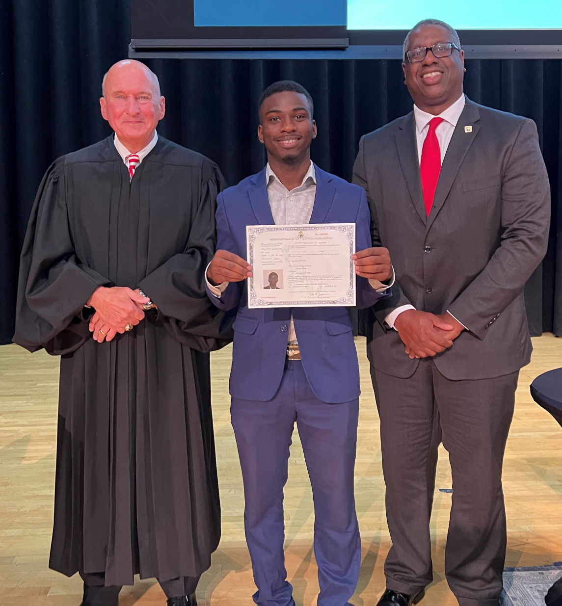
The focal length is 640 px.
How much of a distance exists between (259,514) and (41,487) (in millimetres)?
1599

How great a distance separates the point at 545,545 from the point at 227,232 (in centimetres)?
174

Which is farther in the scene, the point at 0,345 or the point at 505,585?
the point at 0,345

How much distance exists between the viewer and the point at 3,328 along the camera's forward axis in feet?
20.5

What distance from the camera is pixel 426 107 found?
201 centimetres

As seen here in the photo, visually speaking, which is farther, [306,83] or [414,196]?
[306,83]

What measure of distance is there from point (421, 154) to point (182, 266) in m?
0.83

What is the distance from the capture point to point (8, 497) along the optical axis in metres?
2.96

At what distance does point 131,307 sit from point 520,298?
3.91ft

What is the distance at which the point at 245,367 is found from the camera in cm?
186

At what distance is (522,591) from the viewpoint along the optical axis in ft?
7.03

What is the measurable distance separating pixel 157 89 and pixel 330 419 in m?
1.16

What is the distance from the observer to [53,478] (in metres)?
3.18

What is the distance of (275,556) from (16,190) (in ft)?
17.6

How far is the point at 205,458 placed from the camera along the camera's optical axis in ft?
6.81

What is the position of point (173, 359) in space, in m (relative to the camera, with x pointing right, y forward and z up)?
(-0.34, 2.02, -0.18)

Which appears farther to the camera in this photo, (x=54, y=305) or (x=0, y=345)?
(x=0, y=345)

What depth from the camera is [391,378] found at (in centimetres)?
206

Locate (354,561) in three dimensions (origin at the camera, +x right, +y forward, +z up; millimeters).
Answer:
(221, 1937, -781)

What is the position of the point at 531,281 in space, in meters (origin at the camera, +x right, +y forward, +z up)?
(2.57, 6.57, 0.22)

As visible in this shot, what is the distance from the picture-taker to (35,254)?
1968mm
